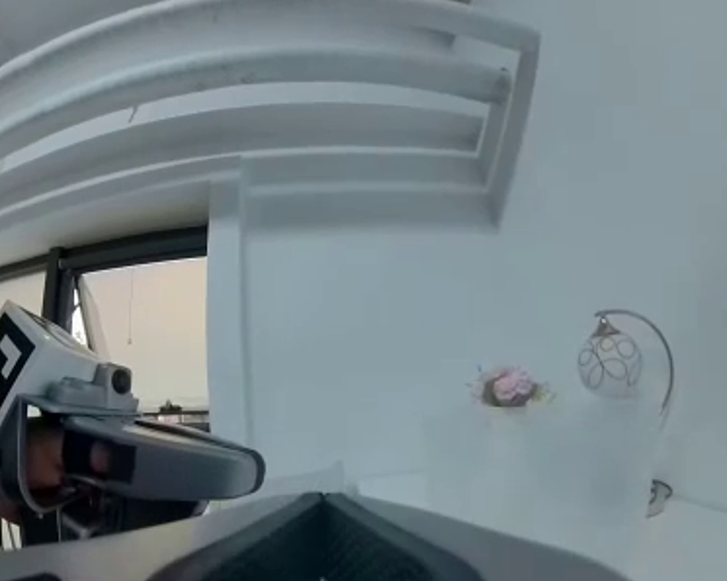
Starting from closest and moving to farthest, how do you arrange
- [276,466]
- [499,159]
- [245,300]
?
1. [276,466]
2. [245,300]
3. [499,159]

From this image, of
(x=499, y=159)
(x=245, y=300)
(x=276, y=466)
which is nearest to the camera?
(x=276, y=466)

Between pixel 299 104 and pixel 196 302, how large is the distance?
92.6cm

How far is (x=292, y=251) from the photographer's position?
3.147 feet

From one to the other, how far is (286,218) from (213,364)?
54.2 cm

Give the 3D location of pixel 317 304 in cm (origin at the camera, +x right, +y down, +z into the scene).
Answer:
(-14.2, 4.1, 91.6)

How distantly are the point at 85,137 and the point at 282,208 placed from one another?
0.87 meters

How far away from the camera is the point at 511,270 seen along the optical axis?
1039mm

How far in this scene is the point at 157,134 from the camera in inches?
37.29

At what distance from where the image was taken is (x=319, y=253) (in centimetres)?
97.2

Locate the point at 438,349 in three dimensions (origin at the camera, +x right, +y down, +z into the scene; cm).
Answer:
(24.5, 18.2, 93.5)

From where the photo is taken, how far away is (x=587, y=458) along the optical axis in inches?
18.99

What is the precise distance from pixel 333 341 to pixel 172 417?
99.8 centimetres

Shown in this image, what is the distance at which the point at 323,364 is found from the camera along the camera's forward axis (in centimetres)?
85.9

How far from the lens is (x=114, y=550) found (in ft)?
0.11

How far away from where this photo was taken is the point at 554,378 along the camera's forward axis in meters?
0.80

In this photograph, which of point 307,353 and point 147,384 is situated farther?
point 147,384

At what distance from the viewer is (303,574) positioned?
0.07m

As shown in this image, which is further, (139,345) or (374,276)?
(139,345)

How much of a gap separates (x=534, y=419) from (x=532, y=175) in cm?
75.5

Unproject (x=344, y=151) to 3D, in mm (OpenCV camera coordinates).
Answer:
(-61, -535, 1125)

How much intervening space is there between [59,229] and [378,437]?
5.231 ft
